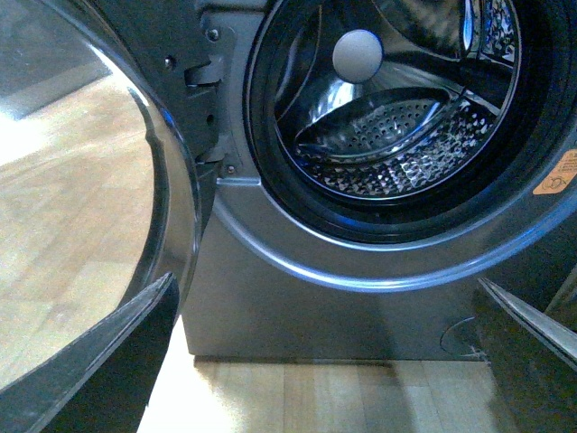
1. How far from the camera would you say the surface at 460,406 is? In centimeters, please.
Approximately 59.9 centimeters.
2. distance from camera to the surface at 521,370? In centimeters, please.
Approximately 8.0 centimeters.
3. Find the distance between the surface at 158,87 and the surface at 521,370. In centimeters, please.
Approximately 28.3 centimeters.
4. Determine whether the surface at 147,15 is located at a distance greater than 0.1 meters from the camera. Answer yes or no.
Yes.
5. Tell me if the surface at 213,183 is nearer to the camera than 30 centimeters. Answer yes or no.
No.
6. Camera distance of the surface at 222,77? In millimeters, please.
Approximately 375 millimeters.
